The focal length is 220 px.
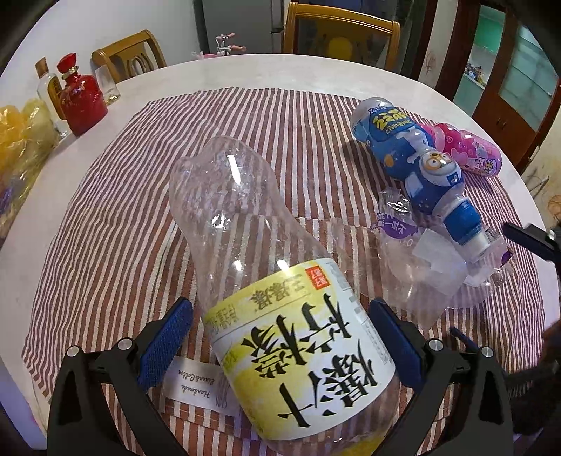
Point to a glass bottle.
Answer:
[48,87]

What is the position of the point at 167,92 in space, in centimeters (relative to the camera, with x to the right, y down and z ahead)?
(-21.1, -27.2, 29.9)

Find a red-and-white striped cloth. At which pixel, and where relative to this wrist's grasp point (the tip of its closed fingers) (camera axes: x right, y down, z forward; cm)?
(105, 218), offset (-16.5, -5.3, 2.4)

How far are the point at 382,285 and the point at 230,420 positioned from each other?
12.5 cm

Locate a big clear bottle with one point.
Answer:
(245, 224)

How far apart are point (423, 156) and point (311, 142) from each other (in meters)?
0.11

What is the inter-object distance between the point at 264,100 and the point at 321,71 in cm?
21.0

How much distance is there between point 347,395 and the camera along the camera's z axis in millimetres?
53

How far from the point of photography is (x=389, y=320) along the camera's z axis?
0.284ft

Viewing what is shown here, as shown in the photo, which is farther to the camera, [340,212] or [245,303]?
[340,212]

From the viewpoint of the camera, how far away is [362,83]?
32.2 cm

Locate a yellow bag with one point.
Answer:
[21,133]

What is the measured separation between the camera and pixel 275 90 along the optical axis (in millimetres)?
271

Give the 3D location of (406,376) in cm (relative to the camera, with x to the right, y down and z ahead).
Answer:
(5.1, 5.6, 6.2)

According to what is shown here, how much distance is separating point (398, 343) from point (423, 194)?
10.0 cm

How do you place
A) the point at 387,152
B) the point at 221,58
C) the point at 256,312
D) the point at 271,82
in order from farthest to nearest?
the point at 221,58, the point at 271,82, the point at 387,152, the point at 256,312

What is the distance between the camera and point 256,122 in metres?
0.22

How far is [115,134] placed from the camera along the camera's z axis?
23.4 centimetres

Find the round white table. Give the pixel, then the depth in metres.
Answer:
(196,73), 0.354 metres

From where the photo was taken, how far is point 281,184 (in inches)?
6.69

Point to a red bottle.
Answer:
(82, 102)

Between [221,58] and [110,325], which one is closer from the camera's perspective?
[110,325]

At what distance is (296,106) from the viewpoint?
9.61 inches
